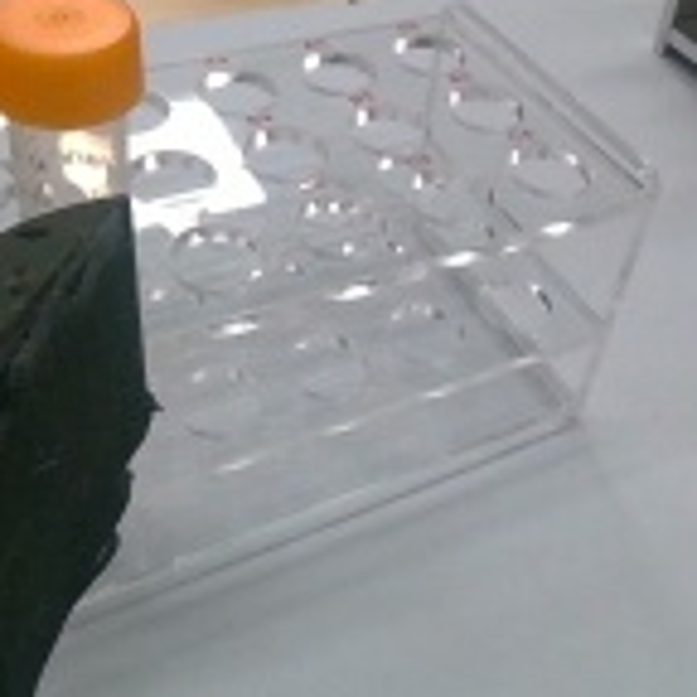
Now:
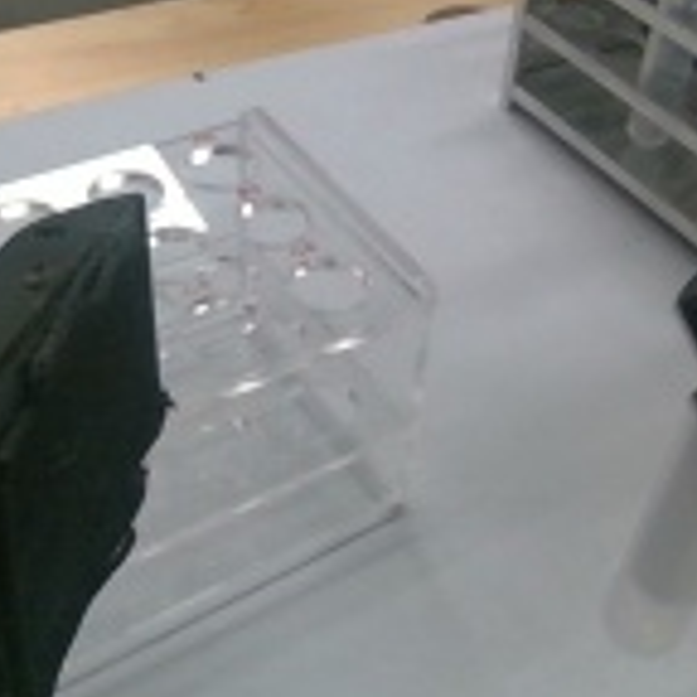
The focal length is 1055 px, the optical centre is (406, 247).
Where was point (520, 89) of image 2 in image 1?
[677, 33]
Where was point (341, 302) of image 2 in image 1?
[561, 187]
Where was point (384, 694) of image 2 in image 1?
[567, 593]
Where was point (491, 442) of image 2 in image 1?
[661, 365]
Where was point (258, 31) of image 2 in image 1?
out of view
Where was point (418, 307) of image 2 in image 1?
[640, 197]
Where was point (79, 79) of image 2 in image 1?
out of view
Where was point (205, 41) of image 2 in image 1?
out of view
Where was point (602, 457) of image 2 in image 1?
out of view
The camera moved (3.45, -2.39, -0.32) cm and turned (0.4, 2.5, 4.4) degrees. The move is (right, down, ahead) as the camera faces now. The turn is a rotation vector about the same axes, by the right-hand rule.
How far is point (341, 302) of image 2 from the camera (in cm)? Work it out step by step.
Match in image 1: (561, 187)
Lens distortion: small
With the camera's turn undone = (561, 187) rotated by (-0.4, -2.5, -4.4) degrees = (509, 185)
Shift in x = 509 - 341 = 168 px
Pixels from centre = 509 - 406 = 103 px
Depth = (focal length * move right - pixels from centre * move ahead) / shift = (1055 * 3.45 - 103 * (-0.32)) / 168 = (3639.75 - (-32.96)) / 168 = 3672.71 / 168 = 21.9 cm
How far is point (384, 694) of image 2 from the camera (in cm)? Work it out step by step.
Match in image 1: (567, 593)
Lens distortion: small
With the camera's turn undone = (567, 593) rotated by (-0.4, -2.5, -4.4) degrees = (547, 587)
Shift in x = 547 - 384 = 163 px
Pixels from centre = 547 - 406 = 141 px
Depth = (focal length * move right - pixels from centre * move ahead) / shift = (1055 * 3.45 - 141 * (-0.32)) / 163 = (3639.75 - (-45.12)) / 163 = 3684.87 / 163 = 22.6 cm
